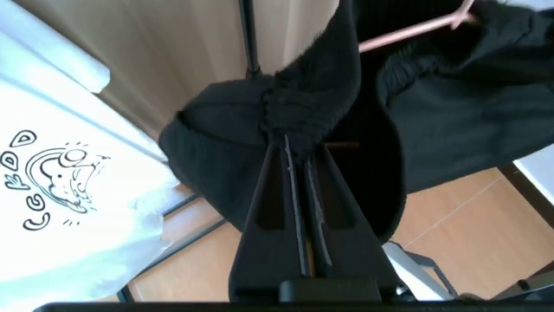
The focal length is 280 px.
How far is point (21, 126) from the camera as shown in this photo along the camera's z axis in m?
0.406

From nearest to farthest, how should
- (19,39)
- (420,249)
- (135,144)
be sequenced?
(19,39)
(135,144)
(420,249)

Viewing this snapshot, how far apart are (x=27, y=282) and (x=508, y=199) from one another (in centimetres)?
179.5

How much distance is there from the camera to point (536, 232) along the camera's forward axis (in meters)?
1.313

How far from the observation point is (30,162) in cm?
44.6

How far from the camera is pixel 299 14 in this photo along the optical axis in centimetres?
77.4

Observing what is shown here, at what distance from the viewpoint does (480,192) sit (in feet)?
4.516

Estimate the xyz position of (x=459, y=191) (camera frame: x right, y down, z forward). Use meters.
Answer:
(0.924, 0.169, 1.380)

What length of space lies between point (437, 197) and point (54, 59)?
152.3cm

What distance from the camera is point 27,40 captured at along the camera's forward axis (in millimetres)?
411

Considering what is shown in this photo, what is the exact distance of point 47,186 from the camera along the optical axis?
1.560 ft

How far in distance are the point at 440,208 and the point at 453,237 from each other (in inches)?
5.60

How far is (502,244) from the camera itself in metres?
1.290

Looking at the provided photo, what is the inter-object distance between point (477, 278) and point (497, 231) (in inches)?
9.96

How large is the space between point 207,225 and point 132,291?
0.402 m

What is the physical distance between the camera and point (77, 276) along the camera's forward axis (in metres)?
0.488

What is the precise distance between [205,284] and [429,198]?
1123 mm

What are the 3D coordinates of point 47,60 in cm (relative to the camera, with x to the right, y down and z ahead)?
(-36.2, -15.5, 44.5)

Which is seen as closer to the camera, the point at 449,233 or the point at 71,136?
the point at 71,136

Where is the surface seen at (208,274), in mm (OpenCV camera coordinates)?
(-280, 504, 1204)

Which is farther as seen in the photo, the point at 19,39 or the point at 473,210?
the point at 473,210

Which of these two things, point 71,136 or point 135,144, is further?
point 135,144

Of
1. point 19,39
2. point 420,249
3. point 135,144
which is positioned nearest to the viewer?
point 19,39
